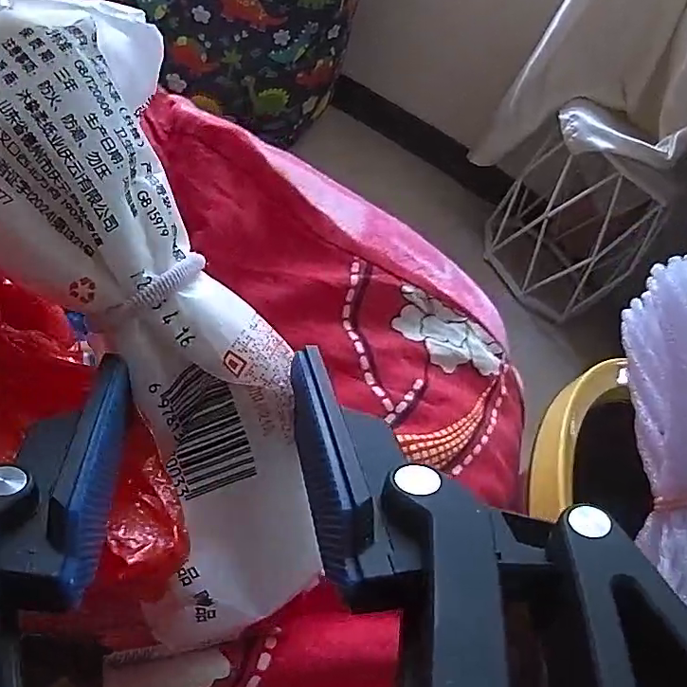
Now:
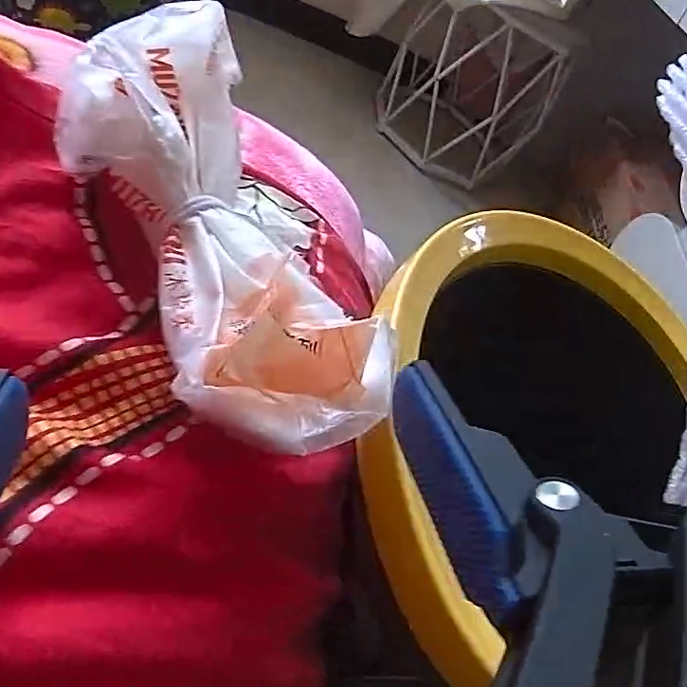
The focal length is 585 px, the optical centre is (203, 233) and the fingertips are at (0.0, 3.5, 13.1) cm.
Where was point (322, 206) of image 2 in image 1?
[499, 338]
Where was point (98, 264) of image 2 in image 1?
[365, 372]
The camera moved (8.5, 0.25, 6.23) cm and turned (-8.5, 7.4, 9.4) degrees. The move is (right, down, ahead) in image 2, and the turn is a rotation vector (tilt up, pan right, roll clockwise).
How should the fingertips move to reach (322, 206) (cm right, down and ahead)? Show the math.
Same point in image 1: (499, 338)
Lens distortion: too large to triangulate
Depth by eye ≈ 29.8 cm
Right of the camera = (x − centre x) × depth / focal length = (322 − 203) × 29.8 / 585 = 6.1 cm
Down from the camera = (y − centre y) × depth / focal length = (206 − 233) × 29.8 / 585 = -1.4 cm
From the fingertips = (right, down, depth) − fingertips = (6.1, -1.4, 29.8) − (0.0, 3.5, 13.1) = (6.1, -4.9, 16.7) cm
Is that point where the fingertips would close? no
